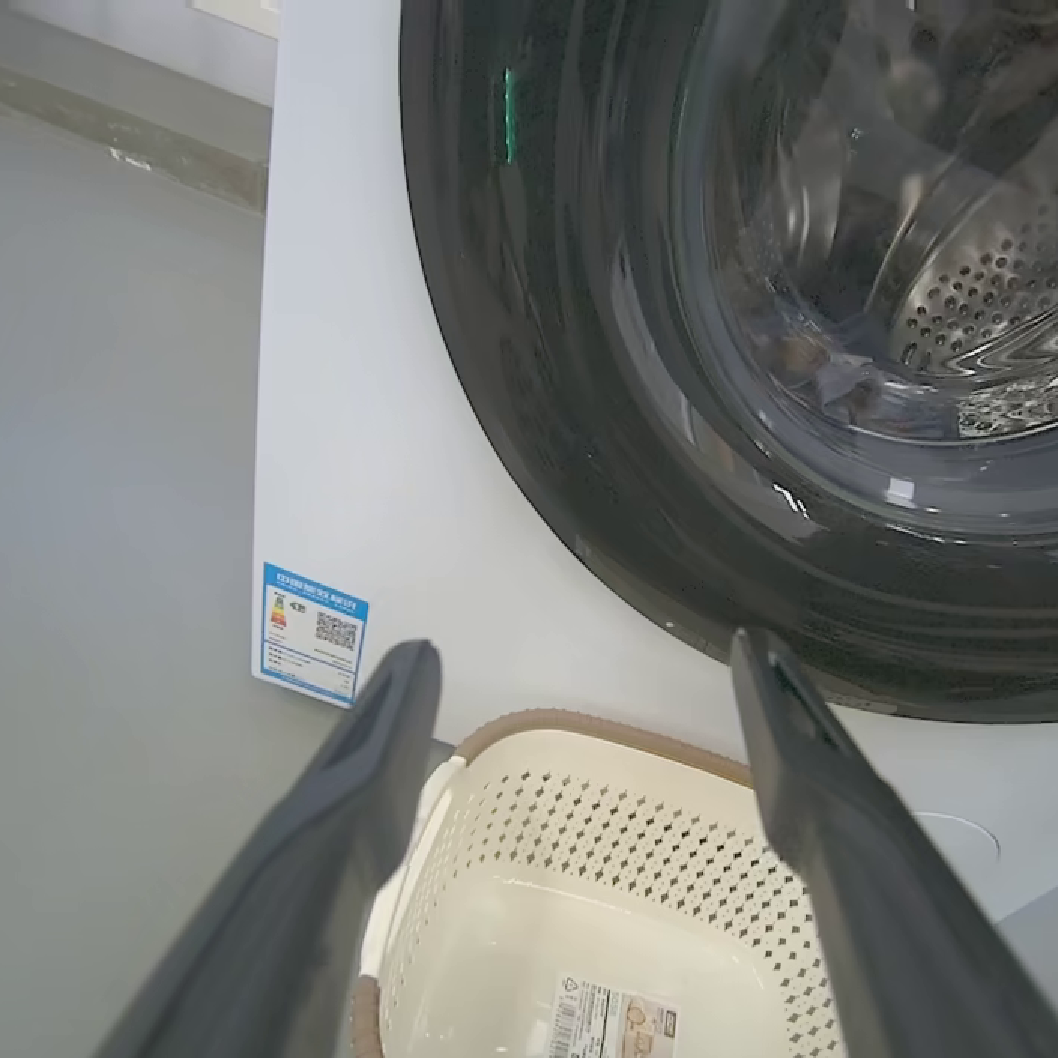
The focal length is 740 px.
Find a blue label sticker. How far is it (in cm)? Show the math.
Pixel: (311, 613)
Edge pixels: (262, 626), (363, 644)
Apparent size = sqrt((363 - 262)^2 + (644 - 626)^2) = 103 px
Physical size ≈ 6.6 cm
Depth = focal length * physical size / apparent size = 740 * 6.6 / 103 = 47.4 cm
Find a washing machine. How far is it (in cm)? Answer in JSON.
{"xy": [965, 340], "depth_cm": 31.9}
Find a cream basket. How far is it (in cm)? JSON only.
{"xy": [591, 876], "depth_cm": 48.1}
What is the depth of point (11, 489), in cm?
56.5
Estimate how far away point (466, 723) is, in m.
0.483
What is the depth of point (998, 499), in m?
0.336
